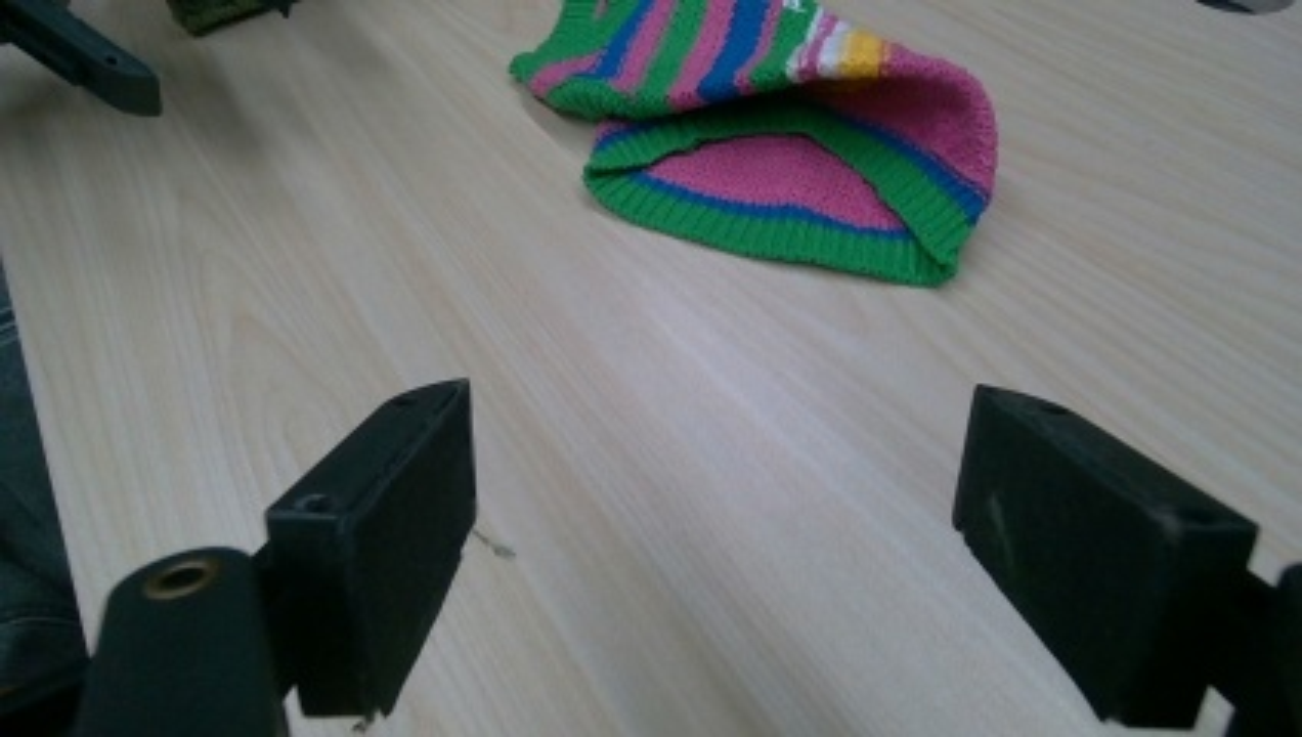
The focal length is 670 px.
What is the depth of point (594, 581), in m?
0.180
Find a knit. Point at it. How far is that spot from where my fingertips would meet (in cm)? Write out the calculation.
Where the fingertips would meet: at (702, 407), depth ≈ 11.2 cm
Knit: at (796, 136), depth ≈ 26.8 cm
Ahead = object depth − fingertip depth = 26.8 − 11.2 = 15.6 cm
Right of the fingertips ≈ 5.0 cm
Down from the fingertips ≈ -10.0 cm
Straight-line distance = √(ahead² + right² + down²) = √(15.6² + 5.0² + (-10.0)²) = 19.2 cm
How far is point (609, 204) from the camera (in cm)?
25.6
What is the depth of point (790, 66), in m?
0.235
